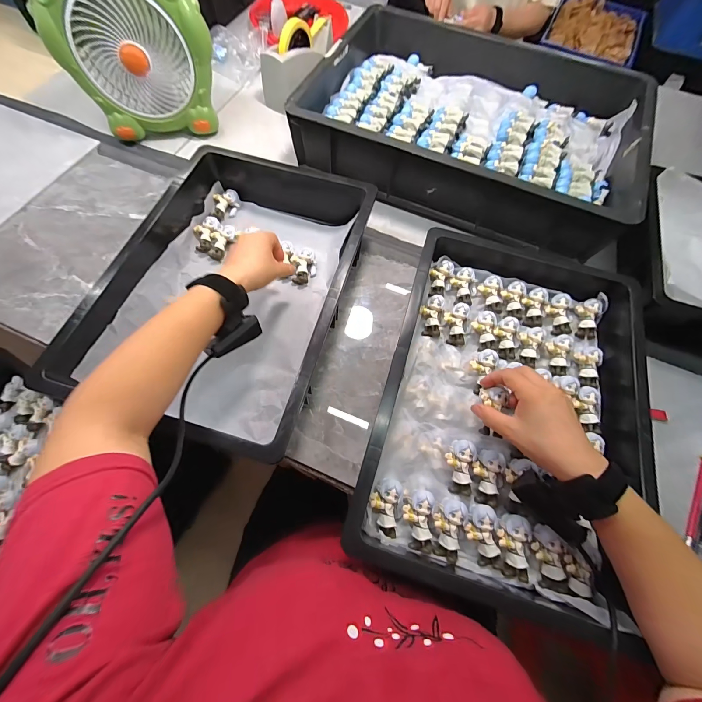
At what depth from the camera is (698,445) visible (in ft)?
1.32

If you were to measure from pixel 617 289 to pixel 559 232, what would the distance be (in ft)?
0.45

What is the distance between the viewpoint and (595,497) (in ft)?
0.91

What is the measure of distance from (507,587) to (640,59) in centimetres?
189.5

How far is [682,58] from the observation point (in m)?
1.10

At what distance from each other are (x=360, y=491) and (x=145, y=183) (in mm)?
671

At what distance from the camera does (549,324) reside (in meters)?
0.47

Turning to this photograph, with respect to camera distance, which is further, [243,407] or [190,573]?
[190,573]

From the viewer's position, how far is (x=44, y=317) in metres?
0.49

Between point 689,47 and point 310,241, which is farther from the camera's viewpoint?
point 689,47

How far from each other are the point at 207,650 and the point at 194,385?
0.973 feet

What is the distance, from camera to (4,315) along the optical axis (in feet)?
1.59

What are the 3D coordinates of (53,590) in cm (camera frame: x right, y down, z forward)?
(-16.2, 13.1, 17.3)

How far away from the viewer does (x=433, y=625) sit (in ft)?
0.86

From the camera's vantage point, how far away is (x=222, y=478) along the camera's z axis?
1.907 ft

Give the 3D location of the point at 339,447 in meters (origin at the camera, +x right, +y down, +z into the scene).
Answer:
(-0.016, 0.130, 0.426)

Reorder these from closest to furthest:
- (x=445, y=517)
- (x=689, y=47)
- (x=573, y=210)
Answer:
1. (x=445, y=517)
2. (x=573, y=210)
3. (x=689, y=47)

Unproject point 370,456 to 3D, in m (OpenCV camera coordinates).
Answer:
(0.021, 0.113, 0.339)

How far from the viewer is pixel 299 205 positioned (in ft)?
2.08

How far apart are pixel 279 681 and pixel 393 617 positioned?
4.28 inches

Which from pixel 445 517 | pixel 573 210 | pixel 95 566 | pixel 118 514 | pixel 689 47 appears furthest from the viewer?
pixel 689 47

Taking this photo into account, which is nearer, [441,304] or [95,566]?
[95,566]

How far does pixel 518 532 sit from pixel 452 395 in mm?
165
